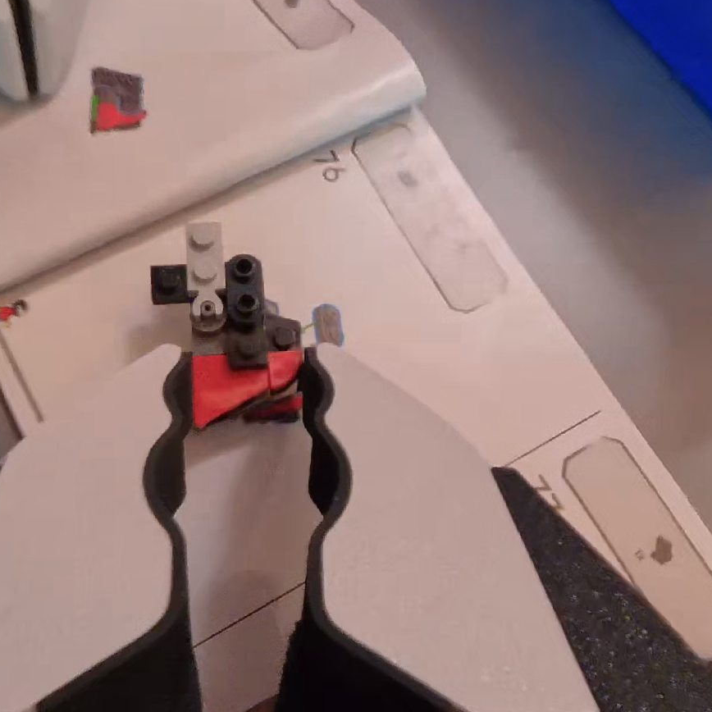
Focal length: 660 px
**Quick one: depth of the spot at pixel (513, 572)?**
80mm.

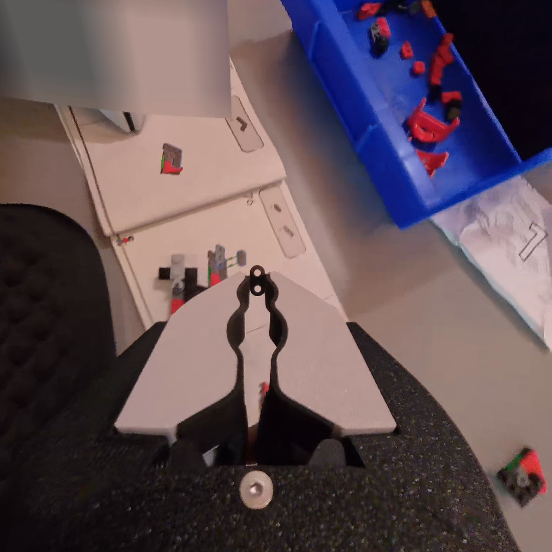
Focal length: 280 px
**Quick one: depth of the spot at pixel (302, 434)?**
68mm.

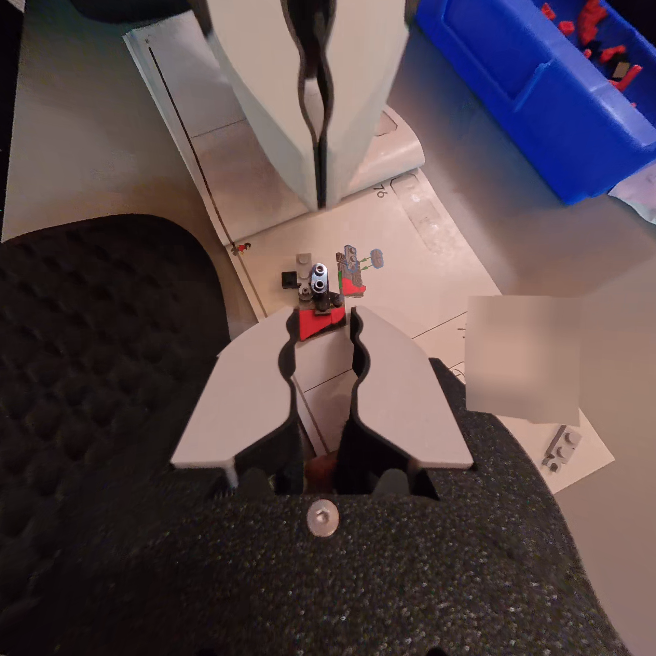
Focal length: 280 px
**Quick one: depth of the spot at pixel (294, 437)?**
76mm.

